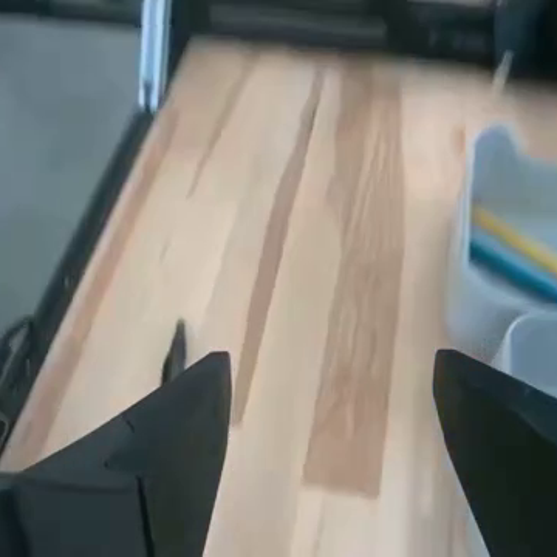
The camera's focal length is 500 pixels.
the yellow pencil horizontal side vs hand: right
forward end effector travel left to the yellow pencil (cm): 27
